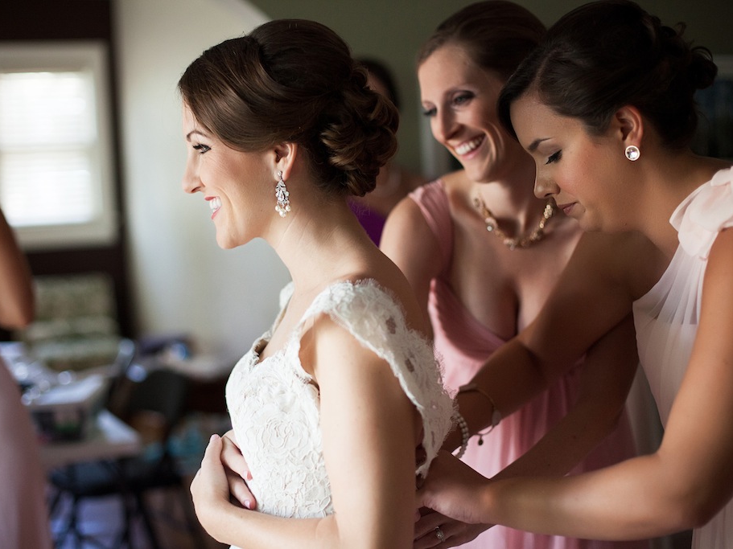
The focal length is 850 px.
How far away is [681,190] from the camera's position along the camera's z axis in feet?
4.22

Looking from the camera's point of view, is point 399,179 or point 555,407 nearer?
point 555,407

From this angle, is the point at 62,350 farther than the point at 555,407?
Yes

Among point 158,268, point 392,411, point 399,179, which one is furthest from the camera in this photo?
point 158,268

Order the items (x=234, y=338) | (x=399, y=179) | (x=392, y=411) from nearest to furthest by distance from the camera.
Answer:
(x=392, y=411)
(x=399, y=179)
(x=234, y=338)

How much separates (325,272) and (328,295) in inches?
4.6

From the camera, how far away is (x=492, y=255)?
1867 millimetres

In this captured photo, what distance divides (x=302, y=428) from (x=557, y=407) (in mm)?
750

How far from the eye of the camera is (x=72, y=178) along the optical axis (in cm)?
830

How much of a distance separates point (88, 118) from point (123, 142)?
1.30 feet

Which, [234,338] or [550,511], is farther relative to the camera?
[234,338]

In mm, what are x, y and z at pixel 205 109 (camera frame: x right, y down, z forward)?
(-247, -253, 1293)

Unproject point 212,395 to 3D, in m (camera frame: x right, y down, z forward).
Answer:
(-1.13, 0.88, 6.17)

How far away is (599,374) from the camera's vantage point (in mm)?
1670

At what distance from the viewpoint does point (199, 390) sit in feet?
20.2

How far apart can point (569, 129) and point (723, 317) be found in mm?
383

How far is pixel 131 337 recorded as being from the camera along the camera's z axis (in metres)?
8.62

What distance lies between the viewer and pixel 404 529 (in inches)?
44.7

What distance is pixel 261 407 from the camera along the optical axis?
1.31 metres

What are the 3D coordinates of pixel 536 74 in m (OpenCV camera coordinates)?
(0.27, -0.32, 1.36)

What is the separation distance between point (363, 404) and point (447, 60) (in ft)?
3.13

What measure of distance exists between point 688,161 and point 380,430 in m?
0.63

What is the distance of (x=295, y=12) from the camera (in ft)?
8.12
